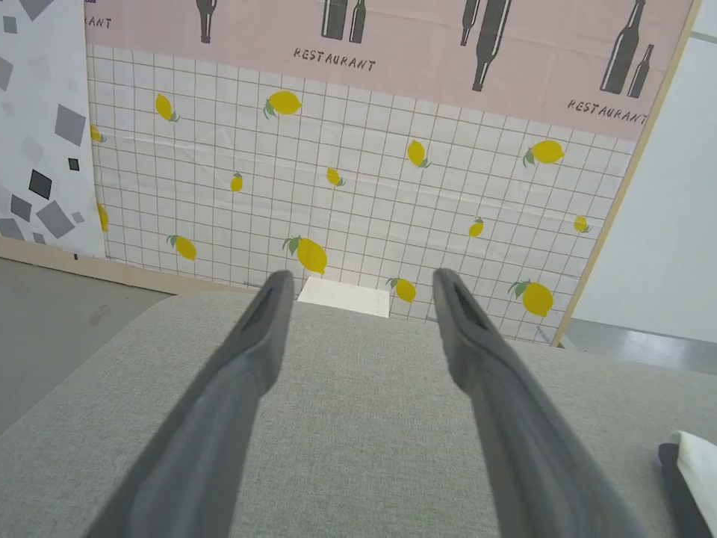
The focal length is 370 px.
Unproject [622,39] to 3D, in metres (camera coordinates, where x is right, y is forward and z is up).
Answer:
(0.532, 0.714, 0.463)

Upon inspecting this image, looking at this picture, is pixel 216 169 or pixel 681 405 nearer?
pixel 681 405

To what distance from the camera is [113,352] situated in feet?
1.120

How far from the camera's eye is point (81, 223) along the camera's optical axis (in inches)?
38.07

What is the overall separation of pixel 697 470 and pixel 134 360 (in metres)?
0.465

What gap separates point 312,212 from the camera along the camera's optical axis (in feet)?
2.982

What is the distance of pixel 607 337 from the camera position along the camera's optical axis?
1.163 metres

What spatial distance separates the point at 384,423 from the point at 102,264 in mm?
1057

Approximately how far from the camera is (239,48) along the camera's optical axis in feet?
2.504

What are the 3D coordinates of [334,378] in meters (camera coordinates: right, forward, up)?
(-0.022, 0.339, -0.099)

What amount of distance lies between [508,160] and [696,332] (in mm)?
929

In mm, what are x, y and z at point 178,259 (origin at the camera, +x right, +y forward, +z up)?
(-498, 996, 27)

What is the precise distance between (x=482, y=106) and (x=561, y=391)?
63.2cm

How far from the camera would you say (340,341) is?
1.302 feet

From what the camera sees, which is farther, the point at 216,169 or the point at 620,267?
the point at 620,267

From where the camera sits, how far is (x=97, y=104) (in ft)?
2.719

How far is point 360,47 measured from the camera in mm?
749

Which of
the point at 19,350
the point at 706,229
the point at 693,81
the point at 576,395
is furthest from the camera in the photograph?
the point at 706,229

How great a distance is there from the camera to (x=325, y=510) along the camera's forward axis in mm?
228

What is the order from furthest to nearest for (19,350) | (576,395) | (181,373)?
(19,350), (576,395), (181,373)

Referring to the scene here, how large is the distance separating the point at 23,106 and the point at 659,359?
1887 mm

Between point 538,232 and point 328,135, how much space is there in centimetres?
54.4

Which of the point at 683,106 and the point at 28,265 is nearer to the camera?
the point at 683,106
